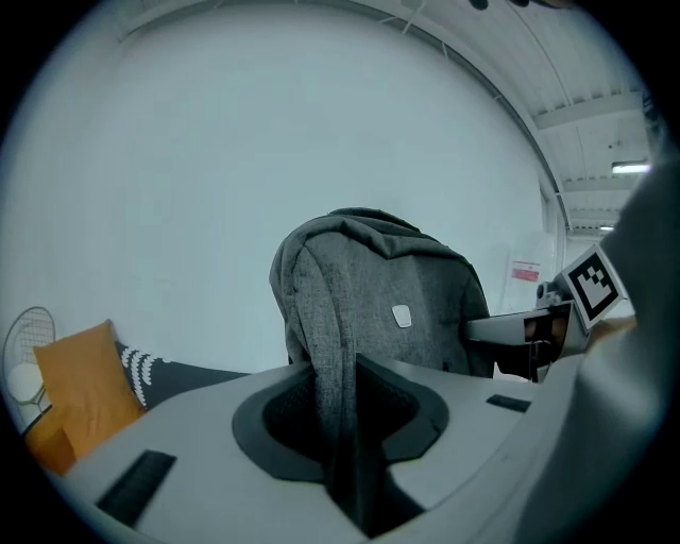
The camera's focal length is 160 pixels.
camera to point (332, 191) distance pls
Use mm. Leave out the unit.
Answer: 449
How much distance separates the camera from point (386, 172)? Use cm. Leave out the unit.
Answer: 48.6
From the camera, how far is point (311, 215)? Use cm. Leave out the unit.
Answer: 44.3
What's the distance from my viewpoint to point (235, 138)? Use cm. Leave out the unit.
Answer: 34.5
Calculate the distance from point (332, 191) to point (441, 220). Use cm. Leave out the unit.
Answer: 45.0
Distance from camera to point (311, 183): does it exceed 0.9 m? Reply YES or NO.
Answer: NO
